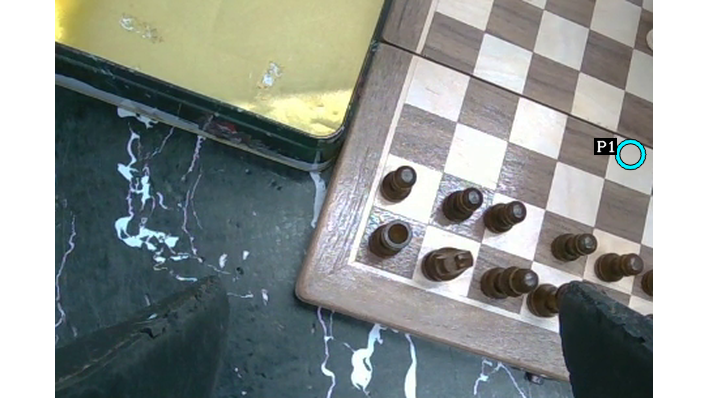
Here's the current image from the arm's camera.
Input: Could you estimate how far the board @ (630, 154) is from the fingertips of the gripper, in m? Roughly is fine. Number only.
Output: 0.23
